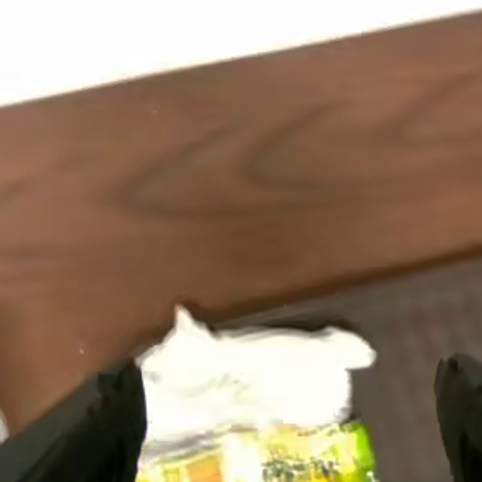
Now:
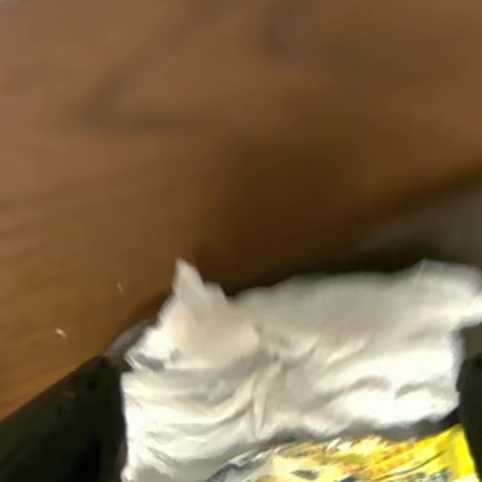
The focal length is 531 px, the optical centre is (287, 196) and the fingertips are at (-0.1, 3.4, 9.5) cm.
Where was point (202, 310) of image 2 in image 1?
[194, 338]
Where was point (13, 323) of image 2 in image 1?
[43, 338]
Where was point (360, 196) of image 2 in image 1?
[297, 279]
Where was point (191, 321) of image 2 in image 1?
[185, 344]
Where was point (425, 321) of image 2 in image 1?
[330, 362]
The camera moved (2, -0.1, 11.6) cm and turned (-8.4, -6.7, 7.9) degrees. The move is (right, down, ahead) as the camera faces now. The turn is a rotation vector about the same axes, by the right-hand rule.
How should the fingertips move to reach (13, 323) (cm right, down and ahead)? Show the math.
In image 1: (43, 338)
Lens distortion: small
Without the rotation = (43, 338) rotated by (8.4, 6.7, -7.9) degrees = (135, 279)
Disparity in x = 135 - 13 = 122 px
Pixels from centre = 135 - 287 = -152 px
Depth = (focal length * move right - pixels from centre * move ahead) / disparity = (531 * 2 - (-152) * 11.6) / 122 = (1062 - (-1763.2)) / 122 = 2825.2 / 122 = 23.2 cm
Right of the camera = (x - centre x) * depth / focal length = (13 - 287) * 23.2 / 531 = -12.0 cm
Down from the camera = (y - centre y) * depth / focal length = (323 - 196) * 23.2 / 531 = 5.5 cm
Offset = (right, down, depth) - fingertips = (-12.0, 5.5, 23.2) - (-0.1, 3.4, 9.5) = (-11.9, 2.1, 13.7) cm
Would closing now pinch that exact spot? no
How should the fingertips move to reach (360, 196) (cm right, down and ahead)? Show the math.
In image 1: (297, 279)
Lens distortion: small
Without the rotation = (297, 279) rotated by (8.4, 6.7, -7.9) degrees = (365, 195)
Disparity in x = 365 - 360 = 5 px, too small to triangulate
Estimated depth ≈ 21.9 cm
Right of the camera = (x - centre x) * depth / focal length = (360 - 287) * 21.9 / 531 = 3.0 cm
Down from the camera = (y - centre y) * depth / focal length = (196 - 196) * 21.9 / 531 = 0.0 cm
Offset = (right, down, depth) - fingertips = (3.0, 0.0, 21.9) - (-0.1, 3.4, 9.5) = (3.1, -3.4, 12.4) cm
Would closing now pinch that exact spot? no
